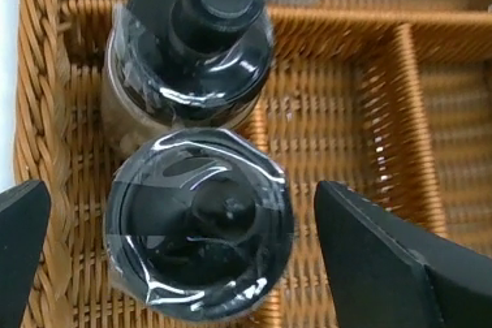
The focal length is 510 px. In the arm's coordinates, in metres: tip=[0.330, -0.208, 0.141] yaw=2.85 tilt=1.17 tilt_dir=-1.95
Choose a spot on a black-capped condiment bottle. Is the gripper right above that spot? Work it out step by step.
Black-capped condiment bottle: pixel (198, 216)
Where the gripper would land: (175, 197)
Offset right in the picture ≈ 0.002 m
Offset up in the picture ≈ -0.009 m
Picture right, in the arm's axes = (cos(yaw), sin(yaw)) = (cos(2.85), sin(2.85)) = (-0.958, 0.287)
Picture up, in the arm's axes = (-sin(yaw), cos(yaw)) = (-0.287, -0.958)
Move = offset right · picture right + offset up · picture up = 0.002 · (-0.958, 0.287) + (-0.009) · (-0.287, -0.958) = (0.001, 0.009) m
Goal = tip + move = (0.330, -0.208) + (0.001, 0.009) = (0.331, -0.199) m
Distance to move = √(0.001² + 0.009²) = 0.009 m
Lined up (within 0.02 m)? 0.009 < 0.02, so yes
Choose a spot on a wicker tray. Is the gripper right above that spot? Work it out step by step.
Wicker tray: pixel (437, 95)
Where the gripper would land: (175, 197)
Offset right in the picture ≈ 0.182 m
Offset up in the picture ≈ 0.085 m
Picture right, in the arm's axes = (cos(yaw), sin(yaw)) = (cos(2.85), sin(2.85)) = (-0.958, 0.287)
Picture up, in the arm's axes = (-sin(yaw), cos(yaw)) = (-0.287, -0.958)
Move = offset right · picture right + offset up · picture up = 0.182 · (-0.958, 0.287) + 0.085 · (-0.287, -0.958) = (-0.199, -0.029) m
Goal = tip + move = (0.330, -0.208) + (-0.199, -0.029) = (0.131, -0.237) m
Distance to move = √((-0.199)² + (-0.029)²) = 0.201 m
Lined up (within 0.02 m)? 0.201 ≥ 0.02, so no
